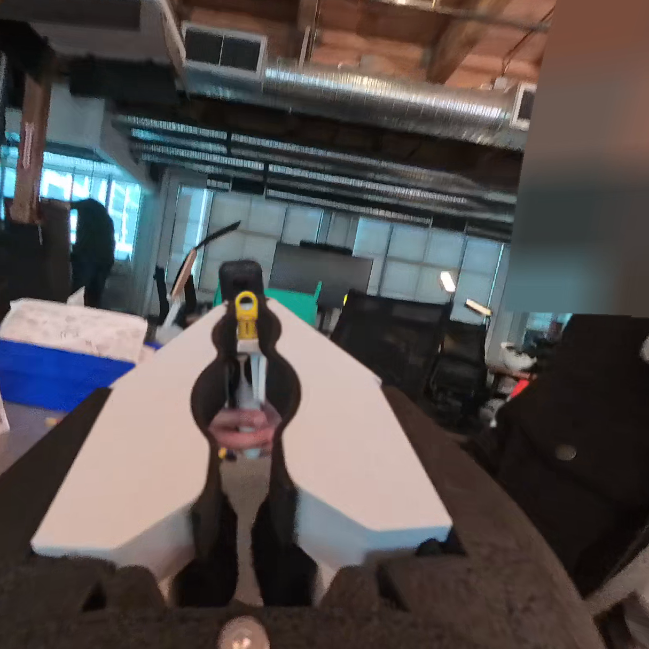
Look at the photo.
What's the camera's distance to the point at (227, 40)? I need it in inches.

About 134.1 inches.

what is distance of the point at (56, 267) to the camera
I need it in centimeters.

Estimated at 428.0 centimeters.

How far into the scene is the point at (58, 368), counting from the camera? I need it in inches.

About 23.3 inches.

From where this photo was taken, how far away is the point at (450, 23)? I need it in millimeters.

Approximately 3893 millimeters.

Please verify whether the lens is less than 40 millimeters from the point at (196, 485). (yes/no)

No.

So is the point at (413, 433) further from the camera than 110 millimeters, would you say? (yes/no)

No.

